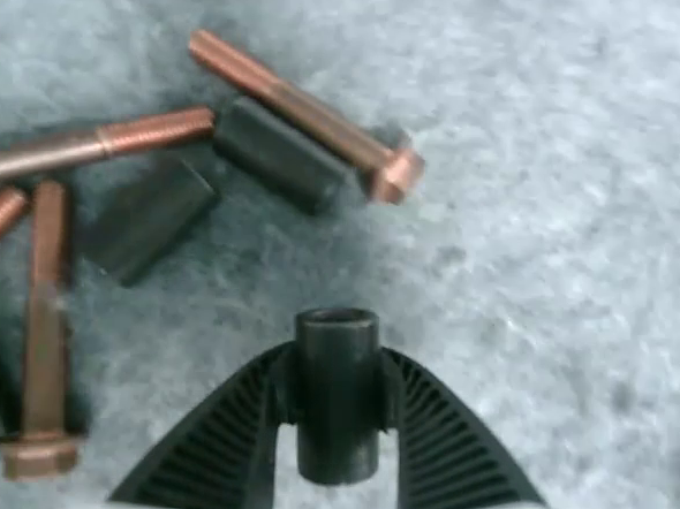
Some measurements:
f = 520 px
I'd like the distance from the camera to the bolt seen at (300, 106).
0.145 metres.
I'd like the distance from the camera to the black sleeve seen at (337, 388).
0.113 metres.
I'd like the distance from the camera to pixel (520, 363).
0.149 metres.
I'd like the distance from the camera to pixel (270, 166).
0.138 metres.
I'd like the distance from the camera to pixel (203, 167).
0.149 metres.
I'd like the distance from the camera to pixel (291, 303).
0.146 metres.
